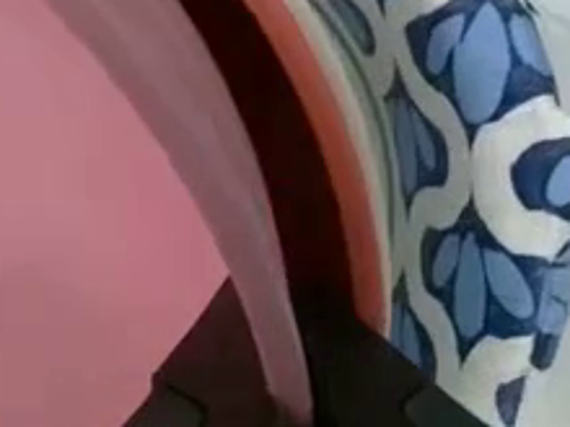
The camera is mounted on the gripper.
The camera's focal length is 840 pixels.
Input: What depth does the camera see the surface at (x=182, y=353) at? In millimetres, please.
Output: 81 mm, roughly.
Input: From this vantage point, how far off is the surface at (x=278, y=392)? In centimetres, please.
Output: It's about 7 cm away.
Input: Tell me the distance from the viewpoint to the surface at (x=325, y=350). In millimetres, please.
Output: I'd say 83 mm.
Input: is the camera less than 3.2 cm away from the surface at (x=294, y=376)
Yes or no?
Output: No.
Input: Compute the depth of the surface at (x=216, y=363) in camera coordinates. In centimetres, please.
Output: Roughly 8 cm from the viewpoint.
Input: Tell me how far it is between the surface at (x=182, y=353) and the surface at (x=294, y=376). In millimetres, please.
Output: My estimate is 11 mm.
